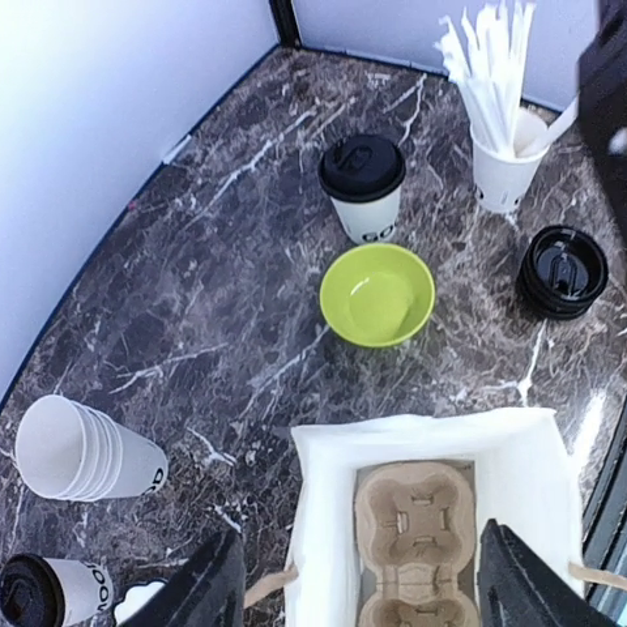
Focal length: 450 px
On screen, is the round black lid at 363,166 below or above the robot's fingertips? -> The round black lid at 363,166 appears above the robot's fingertips in the picture.
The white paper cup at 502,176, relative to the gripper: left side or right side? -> Confirmed: right.
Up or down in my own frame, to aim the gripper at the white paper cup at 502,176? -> Go up.
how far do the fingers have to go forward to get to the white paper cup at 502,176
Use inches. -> 16.1 inches ahead.
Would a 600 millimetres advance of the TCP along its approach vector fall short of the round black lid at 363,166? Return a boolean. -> False
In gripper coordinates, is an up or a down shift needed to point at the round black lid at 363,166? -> Shift up.
